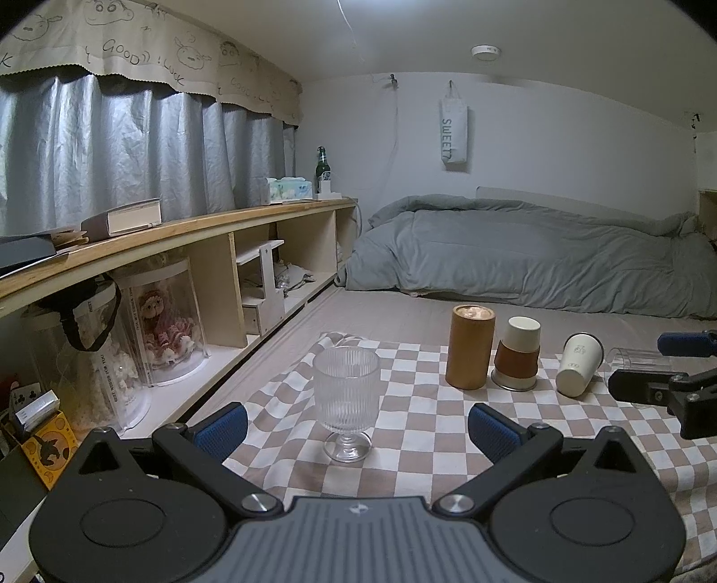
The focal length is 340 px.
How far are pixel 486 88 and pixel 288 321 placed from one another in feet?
4.496

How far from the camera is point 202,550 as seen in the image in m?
0.043

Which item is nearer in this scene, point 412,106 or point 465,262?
point 465,262

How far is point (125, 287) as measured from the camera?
0.472 m

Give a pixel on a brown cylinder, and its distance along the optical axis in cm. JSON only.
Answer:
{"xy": [471, 348], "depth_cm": 48.8}

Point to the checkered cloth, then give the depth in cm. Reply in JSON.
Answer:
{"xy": [426, 431], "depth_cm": 42.3}

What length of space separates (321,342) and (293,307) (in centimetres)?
25.8

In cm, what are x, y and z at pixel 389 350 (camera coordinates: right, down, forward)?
(5.8, 4.6, 63.7)

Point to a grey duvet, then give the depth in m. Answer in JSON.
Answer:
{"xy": [538, 256], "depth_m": 1.106}

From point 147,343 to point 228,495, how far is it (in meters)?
0.610

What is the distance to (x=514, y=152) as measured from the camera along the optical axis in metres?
1.268

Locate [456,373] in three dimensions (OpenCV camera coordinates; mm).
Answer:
(155, 74, 514)

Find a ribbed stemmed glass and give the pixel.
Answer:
(345,395)

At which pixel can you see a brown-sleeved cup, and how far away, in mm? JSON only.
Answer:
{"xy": [518, 354], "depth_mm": 486}

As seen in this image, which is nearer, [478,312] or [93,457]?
[93,457]

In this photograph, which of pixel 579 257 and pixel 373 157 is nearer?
pixel 579 257

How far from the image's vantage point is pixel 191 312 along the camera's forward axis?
61.4 centimetres

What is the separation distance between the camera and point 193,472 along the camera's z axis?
0.069m

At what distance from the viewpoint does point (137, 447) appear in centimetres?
7.9

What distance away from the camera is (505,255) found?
1123 mm

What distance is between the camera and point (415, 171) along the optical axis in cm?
141.5

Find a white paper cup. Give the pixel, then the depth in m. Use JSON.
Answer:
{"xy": [579, 363], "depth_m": 0.453}

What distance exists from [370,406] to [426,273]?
0.861 meters
